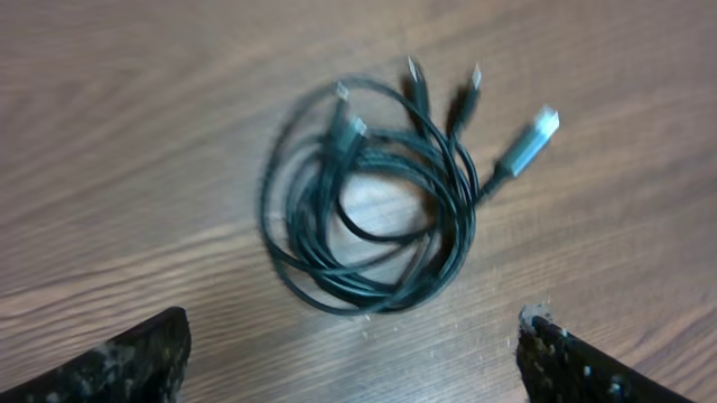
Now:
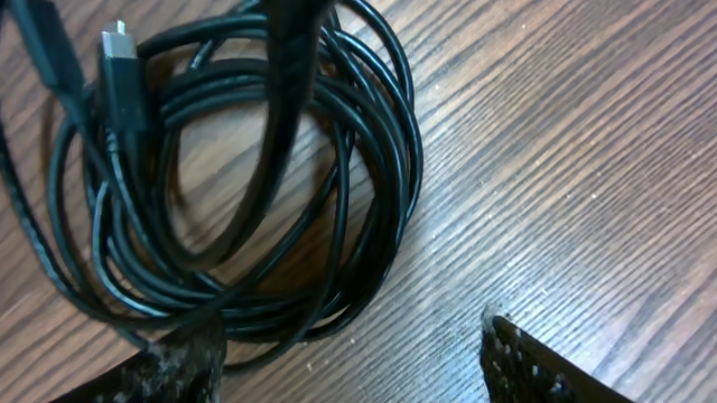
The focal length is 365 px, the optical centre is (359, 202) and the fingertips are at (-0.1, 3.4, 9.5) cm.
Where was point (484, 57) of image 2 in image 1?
[514, 207]
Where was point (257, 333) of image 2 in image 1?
[351, 295]
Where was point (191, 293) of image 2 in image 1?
[325, 262]
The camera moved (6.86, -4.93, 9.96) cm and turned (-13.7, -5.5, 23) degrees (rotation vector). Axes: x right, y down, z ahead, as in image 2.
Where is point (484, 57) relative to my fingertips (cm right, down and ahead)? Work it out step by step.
Match in image 1: (514, 207)
Lens distortion: small
Without the rotation = (514, 207) rotated by (13.7, 5.5, -23) degrees = (535, 43)
Shift in x = 535 - 484 = 51 px
Pixels from centre = 535 - 359 = 176 px
Depth = (focal length * move right - pixels from centre * move ahead) / shift = (365 * 6.86 - 176 * 9.96) / 51 = (2503.9 - 1752.96) / 51 = 750.94 / 51 = 14.7 cm
Right of the camera = (x - centre x) * depth / focal length = (484 - 359) * 14.7 / 365 = 5.0 cm
Down from the camera = (y - centre y) * depth / focal length = (57 - 202) * 14.7 / 365 = -5.8 cm
Offset = (right, down, depth) - fingertips = (5.0, -5.8, 14.7) - (-0.1, 3.4, 9.5) = (5.1, -9.2, 5.2) cm
Would the fingertips close on that exact spot? no
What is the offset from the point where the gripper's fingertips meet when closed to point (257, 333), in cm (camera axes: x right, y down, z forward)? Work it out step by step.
Match in image 1: (351, 295)
Lens distortion: small
Without the rotation = (351, 295) rotated by (13.7, 5.5, -23) degrees = (404, 197)
Shift in x = 404 - 257 = 147 px
Pixels from centre = 404 - 359 = 45 px
Depth = (focal length * move right - pixels from centre * move ahead) / shift = (365 * 6.86 - 45 * 9.96) / 147 = (2503.9 - 448.2) / 147 = 2055.7 / 147 = 14.0 cm
Right of the camera = (x - centre x) * depth / focal length = (257 - 359) * 14.0 / 365 = -3.9 cm
Down from the camera = (y - centre y) * depth / focal length = (333 - 202) * 14.0 / 365 = 5.0 cm
Offset = (right, down, depth) - fingertips = (-3.9, 5.0, 14.0) - (-0.1, 3.4, 9.5) = (-3.8, 1.6, 4.5) cm
Would the fingertips close on that exact spot? no
